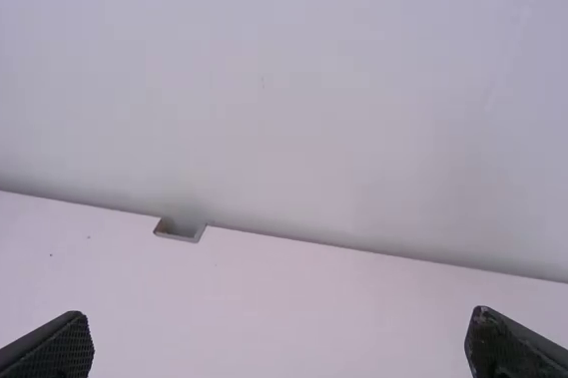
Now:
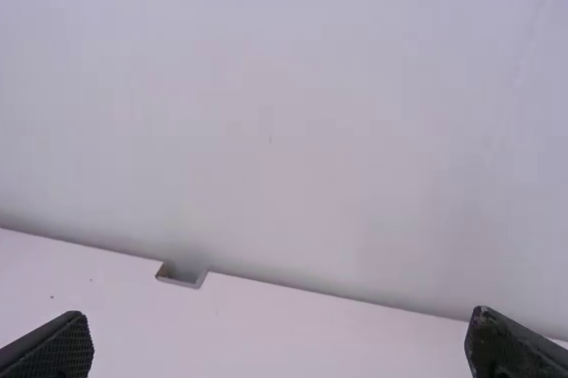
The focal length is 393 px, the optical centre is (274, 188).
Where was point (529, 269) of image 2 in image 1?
[533, 213]
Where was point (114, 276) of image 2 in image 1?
[112, 233]
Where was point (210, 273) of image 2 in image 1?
[208, 227]
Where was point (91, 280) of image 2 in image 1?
[90, 238]
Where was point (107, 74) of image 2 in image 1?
[88, 20]
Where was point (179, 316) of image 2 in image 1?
[178, 270]
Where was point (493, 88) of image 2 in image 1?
[499, 16]
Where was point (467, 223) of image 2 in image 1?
[470, 167]
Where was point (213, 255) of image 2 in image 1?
[211, 210]
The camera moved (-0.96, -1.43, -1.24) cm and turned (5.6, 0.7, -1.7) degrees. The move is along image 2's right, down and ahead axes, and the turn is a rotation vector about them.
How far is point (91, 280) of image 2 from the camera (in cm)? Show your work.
In image 1: (90, 238)
Lens distortion: small
Without the rotation = (90, 238) rotated by (-5.6, -0.7, 1.7) degrees = (79, 272)
Shift in x = 79 - 91 = -12 px
Pixels from centre = 79 - 274 = -195 px
Depth = (focal length · move right - pixels from centre · move ahead) / shift = (393 · (-0.96) - (-195) · (-1.24)) / (-12) = (-377.28 - 241.8) / (-12) = -619.08 / (-12) = 51.6 cm
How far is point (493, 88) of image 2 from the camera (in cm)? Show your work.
In image 1: (499, 16)
Lens distortion: small
Without the rotation = (499, 16) rotated by (-5.6, -0.7, 1.7) degrees = (489, 67)
Shift in y = 67 - 88 = -21 px
Pixels from centre = 67 - 188 = -121 px
Depth = (focal length · move down - pixels from centre · move ahead) / shift = (393 · (-1.43) - (-121) · (-1.24)) / (-21) = (-561.99 - 150.04) / (-21) = -712.03 / (-21) = 33.9 cm
